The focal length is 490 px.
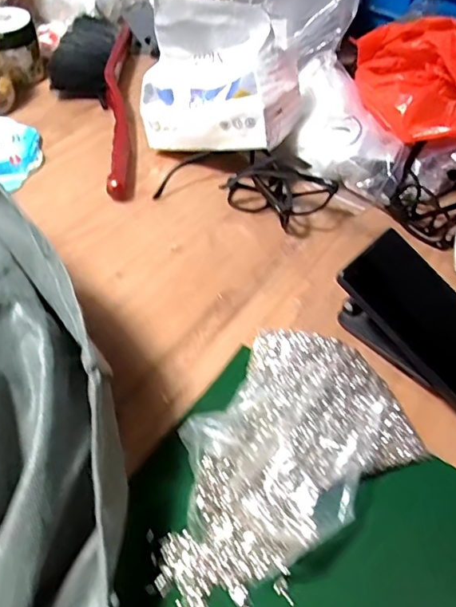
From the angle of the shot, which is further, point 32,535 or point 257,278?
point 257,278

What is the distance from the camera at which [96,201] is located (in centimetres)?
52.9

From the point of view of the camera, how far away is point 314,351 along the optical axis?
37.7cm

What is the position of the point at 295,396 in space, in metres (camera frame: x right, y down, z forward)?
(0.050, 0.068, 0.361)

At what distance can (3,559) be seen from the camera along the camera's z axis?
0.861 ft

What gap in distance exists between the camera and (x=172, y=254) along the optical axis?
1.611ft

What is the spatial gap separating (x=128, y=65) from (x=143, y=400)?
59.2 centimetres

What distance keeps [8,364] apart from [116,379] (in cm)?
10.9

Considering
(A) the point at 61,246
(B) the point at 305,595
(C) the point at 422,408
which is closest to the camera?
(B) the point at 305,595

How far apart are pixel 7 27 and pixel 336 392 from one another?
60.0cm

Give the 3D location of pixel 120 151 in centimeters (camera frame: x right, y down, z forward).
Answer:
(-12.0, -17.2, 56.1)

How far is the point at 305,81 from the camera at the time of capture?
586 millimetres

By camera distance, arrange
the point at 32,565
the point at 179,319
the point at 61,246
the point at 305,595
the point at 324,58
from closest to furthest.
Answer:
the point at 32,565
the point at 305,595
the point at 179,319
the point at 61,246
the point at 324,58

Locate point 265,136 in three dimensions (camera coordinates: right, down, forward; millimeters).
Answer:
(39, -171, 504)

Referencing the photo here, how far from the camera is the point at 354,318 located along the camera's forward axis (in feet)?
1.415

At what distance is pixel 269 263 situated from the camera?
492 mm

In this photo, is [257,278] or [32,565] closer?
[32,565]

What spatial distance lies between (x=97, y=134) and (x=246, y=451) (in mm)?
437

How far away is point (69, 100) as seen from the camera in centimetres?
65.8

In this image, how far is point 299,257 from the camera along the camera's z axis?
1.621 ft

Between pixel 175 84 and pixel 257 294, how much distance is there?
0.855ft

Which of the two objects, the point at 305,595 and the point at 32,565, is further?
the point at 305,595

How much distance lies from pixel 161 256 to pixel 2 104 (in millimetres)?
331
